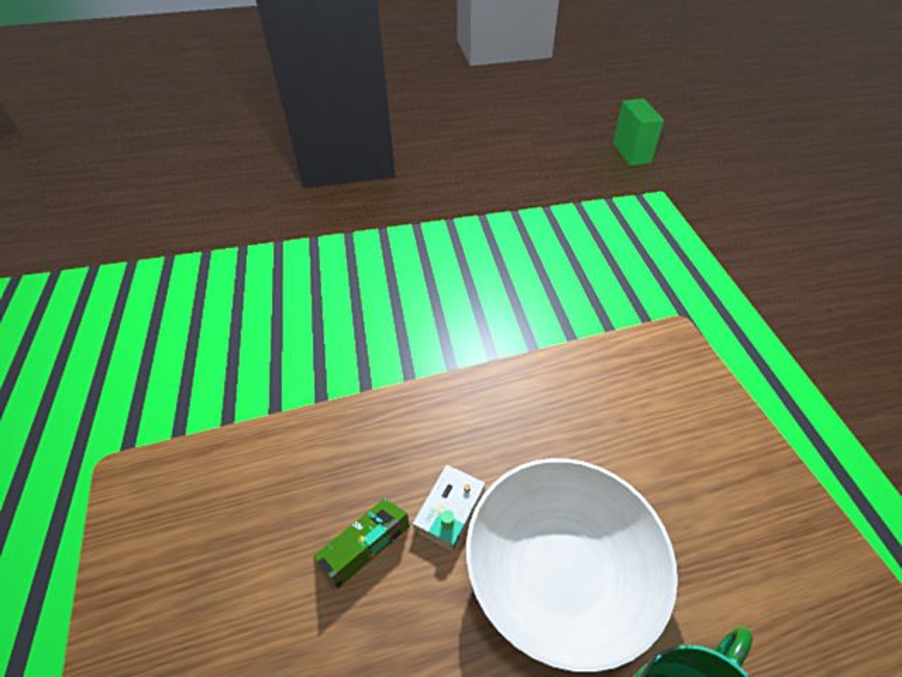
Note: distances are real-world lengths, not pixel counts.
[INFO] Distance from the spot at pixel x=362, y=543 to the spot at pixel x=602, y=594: 21 centimetres
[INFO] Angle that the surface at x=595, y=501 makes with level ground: 51 degrees
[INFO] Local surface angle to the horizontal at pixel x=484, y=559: 55 degrees
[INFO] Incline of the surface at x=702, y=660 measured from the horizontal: 89 degrees
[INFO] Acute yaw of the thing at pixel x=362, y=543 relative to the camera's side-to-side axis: 42 degrees
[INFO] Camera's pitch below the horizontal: 49 degrees
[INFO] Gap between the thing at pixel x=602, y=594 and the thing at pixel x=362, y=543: 6 centimetres
